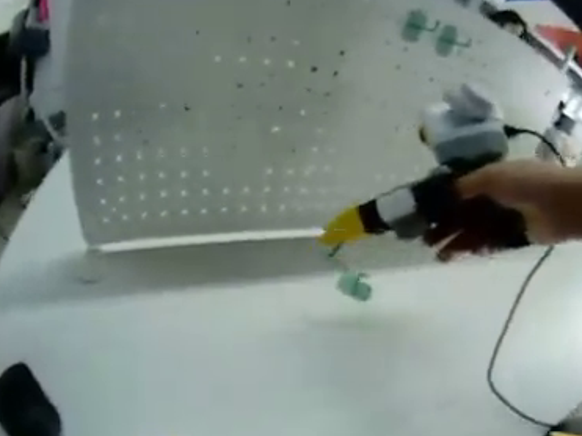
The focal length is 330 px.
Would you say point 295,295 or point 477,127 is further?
point 295,295

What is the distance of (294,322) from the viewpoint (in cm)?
34.7

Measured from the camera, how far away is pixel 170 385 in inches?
10.38

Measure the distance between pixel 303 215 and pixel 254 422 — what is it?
281mm

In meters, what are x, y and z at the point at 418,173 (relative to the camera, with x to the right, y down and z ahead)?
(0.184, -0.071, 0.470)

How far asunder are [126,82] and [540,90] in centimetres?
58.8

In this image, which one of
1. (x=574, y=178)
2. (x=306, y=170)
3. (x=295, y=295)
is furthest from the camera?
(x=306, y=170)

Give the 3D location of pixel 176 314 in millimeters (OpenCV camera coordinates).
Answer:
(-126, 96, 333)

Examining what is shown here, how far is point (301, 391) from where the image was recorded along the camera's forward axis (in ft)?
0.910

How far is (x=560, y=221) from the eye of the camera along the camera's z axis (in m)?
0.191

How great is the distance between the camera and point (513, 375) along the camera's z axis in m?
0.308

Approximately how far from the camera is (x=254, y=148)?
0.383 meters

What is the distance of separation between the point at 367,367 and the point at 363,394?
0.108ft

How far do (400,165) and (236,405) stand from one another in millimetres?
370

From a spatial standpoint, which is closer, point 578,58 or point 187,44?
point 187,44

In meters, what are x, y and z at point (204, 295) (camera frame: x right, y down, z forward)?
(-0.099, 0.082, 0.361)

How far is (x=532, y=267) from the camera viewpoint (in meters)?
0.531

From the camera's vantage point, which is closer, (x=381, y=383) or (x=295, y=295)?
(x=381, y=383)

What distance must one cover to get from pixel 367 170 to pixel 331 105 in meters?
0.112

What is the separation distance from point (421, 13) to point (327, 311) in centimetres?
37.1

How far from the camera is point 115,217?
374mm

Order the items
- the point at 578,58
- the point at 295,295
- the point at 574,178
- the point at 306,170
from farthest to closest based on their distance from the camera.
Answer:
the point at 578,58, the point at 306,170, the point at 295,295, the point at 574,178

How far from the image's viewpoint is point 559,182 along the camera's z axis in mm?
186
